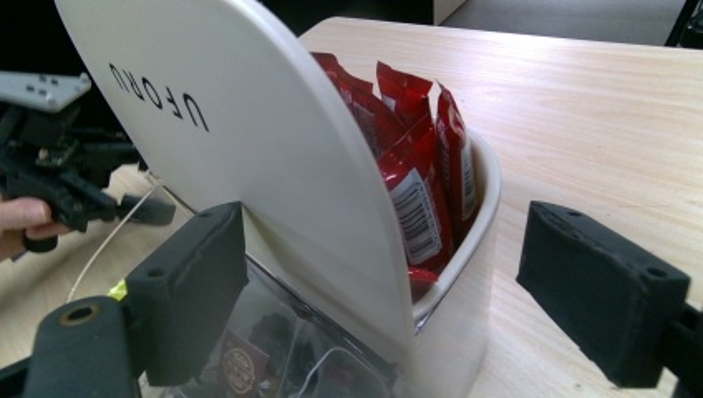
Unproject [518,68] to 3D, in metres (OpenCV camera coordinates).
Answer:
(0.171, -0.133, 0.367)

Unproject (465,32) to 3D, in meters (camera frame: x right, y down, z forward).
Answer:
(0.141, -0.206, 0.444)

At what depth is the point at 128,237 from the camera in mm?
358

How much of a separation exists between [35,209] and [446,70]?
15.57 inches

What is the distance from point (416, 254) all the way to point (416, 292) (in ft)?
0.07

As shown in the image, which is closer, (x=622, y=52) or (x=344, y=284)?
(x=344, y=284)

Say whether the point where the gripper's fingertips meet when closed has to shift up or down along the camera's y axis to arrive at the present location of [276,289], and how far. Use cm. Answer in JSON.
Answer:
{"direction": "down", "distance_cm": 2.7}

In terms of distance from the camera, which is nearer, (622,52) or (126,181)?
(622,52)

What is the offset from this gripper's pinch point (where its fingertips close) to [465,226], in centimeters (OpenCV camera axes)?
(3.1, 0.3, 1.3)

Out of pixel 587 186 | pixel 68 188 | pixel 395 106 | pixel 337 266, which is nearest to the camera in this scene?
pixel 337 266

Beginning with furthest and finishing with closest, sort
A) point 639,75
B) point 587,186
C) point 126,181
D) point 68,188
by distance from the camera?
1. point 126,181
2. point 639,75
3. point 68,188
4. point 587,186

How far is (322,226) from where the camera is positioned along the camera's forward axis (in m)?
0.09

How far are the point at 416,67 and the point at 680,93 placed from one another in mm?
240

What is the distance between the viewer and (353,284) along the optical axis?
0.296 feet

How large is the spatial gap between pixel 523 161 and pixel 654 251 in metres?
0.10

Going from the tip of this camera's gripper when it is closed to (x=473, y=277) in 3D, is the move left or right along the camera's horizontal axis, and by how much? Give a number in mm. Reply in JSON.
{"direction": "right", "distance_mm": 29}

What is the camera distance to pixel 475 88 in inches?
14.35

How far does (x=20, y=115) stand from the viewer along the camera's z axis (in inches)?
10.38

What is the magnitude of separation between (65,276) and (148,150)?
291 mm

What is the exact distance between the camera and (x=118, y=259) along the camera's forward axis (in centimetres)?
34.2

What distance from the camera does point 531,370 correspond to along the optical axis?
190mm

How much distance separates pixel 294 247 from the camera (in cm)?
10.3

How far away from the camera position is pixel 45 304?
1.072 ft

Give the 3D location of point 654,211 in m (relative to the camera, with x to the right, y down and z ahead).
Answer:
(0.195, 0.008, 0.229)

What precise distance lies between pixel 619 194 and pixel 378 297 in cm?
23.9

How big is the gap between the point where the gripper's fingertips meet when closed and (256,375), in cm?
6.7

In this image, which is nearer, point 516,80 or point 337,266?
point 337,266
